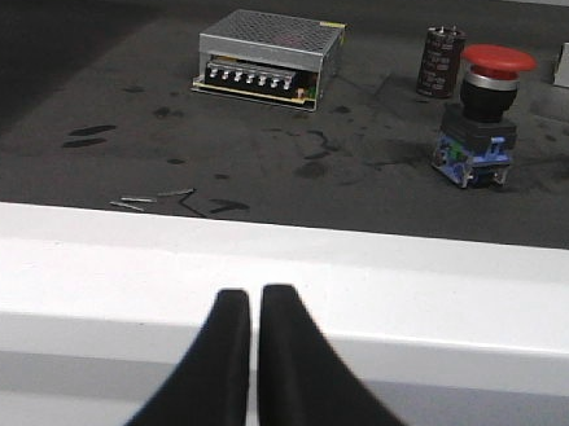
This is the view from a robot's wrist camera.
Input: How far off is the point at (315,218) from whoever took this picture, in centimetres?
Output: 33.0 centimetres
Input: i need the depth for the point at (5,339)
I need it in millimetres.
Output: 227 millimetres
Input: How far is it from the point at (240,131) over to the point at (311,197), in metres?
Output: 0.095 metres
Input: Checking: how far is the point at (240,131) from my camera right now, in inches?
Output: 16.5 inches
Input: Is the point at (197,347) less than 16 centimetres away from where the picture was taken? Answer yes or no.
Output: Yes
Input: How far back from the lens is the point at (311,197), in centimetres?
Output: 34.7 centimetres
